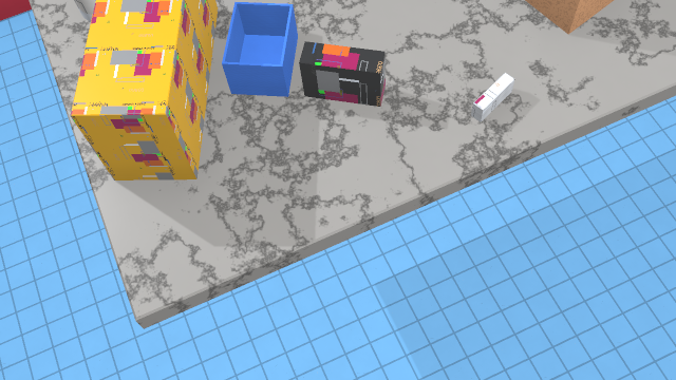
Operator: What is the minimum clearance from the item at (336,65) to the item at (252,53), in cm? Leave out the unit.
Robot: 1.7
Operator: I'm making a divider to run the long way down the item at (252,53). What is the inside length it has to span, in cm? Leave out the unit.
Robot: 7.6
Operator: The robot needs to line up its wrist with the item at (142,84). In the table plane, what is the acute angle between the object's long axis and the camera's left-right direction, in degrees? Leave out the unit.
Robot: 89
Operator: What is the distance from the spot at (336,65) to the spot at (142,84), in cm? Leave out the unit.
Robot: 18.9
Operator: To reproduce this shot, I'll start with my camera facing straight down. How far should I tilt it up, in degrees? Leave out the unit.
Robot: 28
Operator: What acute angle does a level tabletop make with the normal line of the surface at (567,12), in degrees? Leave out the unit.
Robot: 0
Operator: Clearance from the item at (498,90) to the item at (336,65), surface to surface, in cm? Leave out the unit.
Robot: 9.3
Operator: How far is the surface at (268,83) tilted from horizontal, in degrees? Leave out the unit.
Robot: 90
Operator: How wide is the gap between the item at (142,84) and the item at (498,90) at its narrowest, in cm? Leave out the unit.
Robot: 27.7
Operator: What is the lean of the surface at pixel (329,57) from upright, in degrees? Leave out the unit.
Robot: 90
